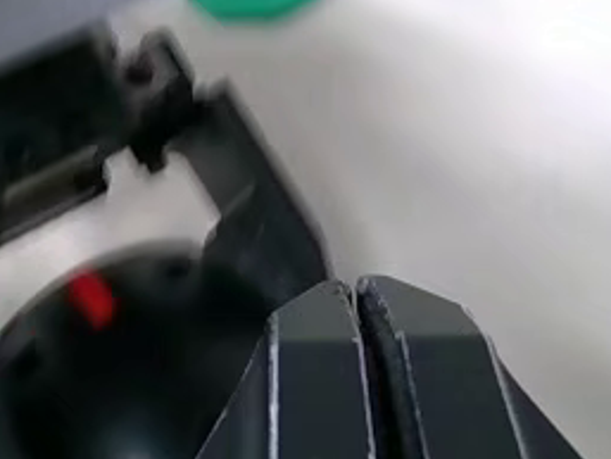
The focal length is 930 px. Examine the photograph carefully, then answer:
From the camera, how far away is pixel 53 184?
0.177 m

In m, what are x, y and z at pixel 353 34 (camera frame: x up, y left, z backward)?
(0.059, -0.014, -0.287)

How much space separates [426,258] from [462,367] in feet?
0.482

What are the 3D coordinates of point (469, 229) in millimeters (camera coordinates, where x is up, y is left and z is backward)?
(0, -39, -226)

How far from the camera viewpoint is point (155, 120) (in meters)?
0.186

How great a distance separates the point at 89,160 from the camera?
0.177m

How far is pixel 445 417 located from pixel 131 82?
128 millimetres

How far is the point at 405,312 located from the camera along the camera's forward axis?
81 mm

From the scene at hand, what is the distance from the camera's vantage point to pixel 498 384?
72 millimetres

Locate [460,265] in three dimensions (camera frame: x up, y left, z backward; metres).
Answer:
(-0.008, -0.036, -0.217)

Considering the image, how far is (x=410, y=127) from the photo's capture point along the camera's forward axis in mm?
255

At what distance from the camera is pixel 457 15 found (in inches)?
11.39

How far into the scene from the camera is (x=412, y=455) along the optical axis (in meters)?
0.067

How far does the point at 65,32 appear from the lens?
0.125 meters
